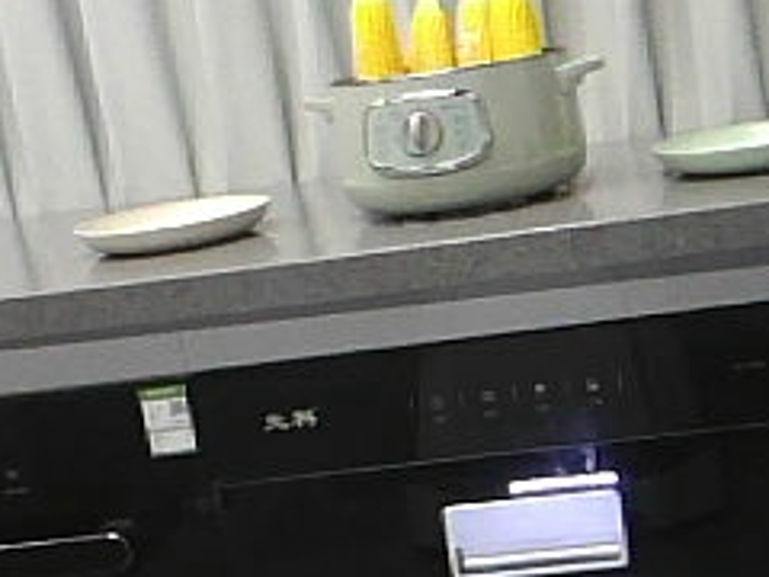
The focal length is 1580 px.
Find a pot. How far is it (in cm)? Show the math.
Position in the image: (482, 136)
Edges: (342, 154), (577, 118)
Apparent size = sqrt((577 - 342)**2 + (154 - 118)**2) = 238 px
Actual size ~ 22.7 cm
Depth = focal length * actual size / apparent size = 1580 * 22.7 / 238 = 150.7 cm
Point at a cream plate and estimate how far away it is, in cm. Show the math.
Position in the image: (197, 219)
Edges: (82, 238), (263, 212)
Apparent size = sqrt((263 - 82)**2 + (238 - 212)**2) = 183 px
Actual size ~ 17.7 cm
Depth = focal length * actual size / apparent size = 1580 * 17.7 / 183 = 152.8 cm
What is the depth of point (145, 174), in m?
2.043
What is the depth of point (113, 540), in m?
1.456
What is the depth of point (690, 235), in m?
1.351
